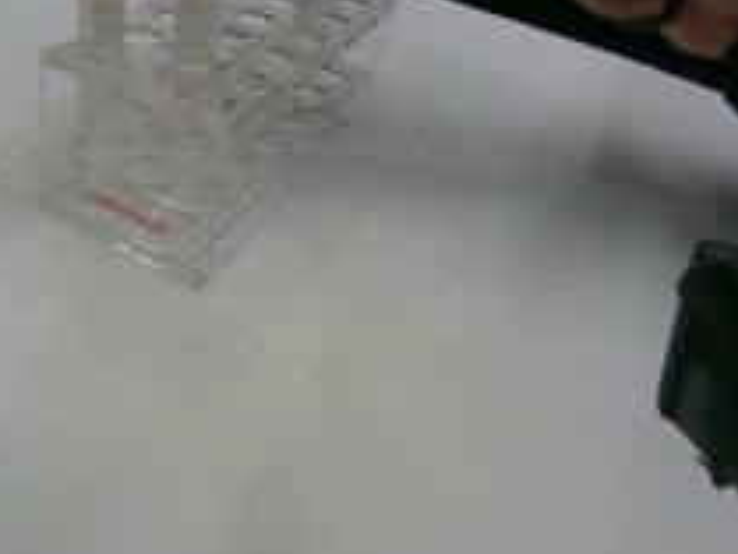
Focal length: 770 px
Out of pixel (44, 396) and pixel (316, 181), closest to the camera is pixel (44, 396).
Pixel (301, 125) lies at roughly 0.391 m from the camera.
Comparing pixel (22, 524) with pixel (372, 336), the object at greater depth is pixel (372, 336).
